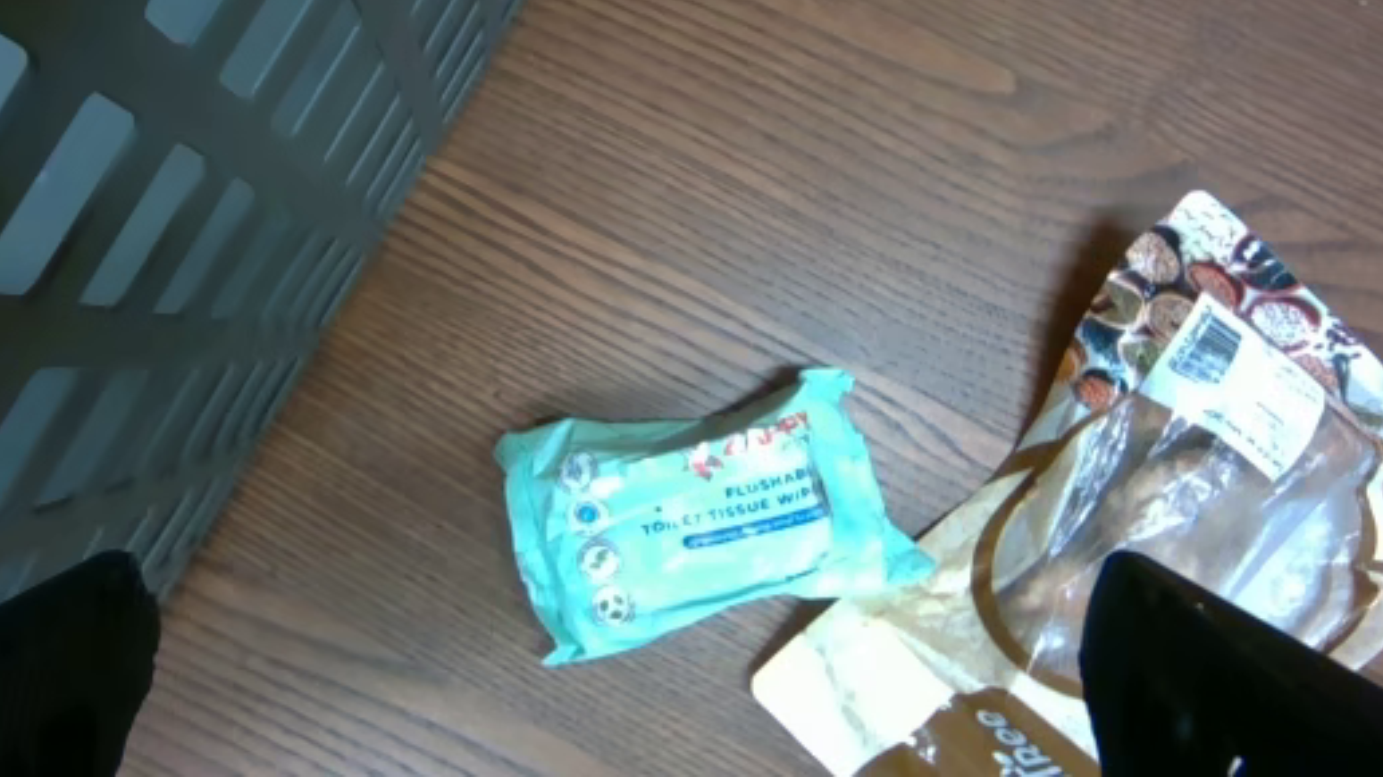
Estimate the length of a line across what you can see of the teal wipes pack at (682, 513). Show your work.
True size ≈ 11.9 cm
Edges: (515, 554), (870, 469)
Size in the image = √((870 - 515)² + (554 - 469)²) = 365 px
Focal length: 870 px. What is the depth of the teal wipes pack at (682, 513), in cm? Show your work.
Distance = focal length × true size / size in the image = 870 × 11.9 / 365 = 28.4 cm
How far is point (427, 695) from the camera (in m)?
0.298
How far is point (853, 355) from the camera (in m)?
0.309
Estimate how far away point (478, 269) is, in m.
0.314
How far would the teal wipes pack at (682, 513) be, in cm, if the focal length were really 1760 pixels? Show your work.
Distance = focal length × true size / size in the image = 1760 × 11.9 / 365 = 57.4 cm
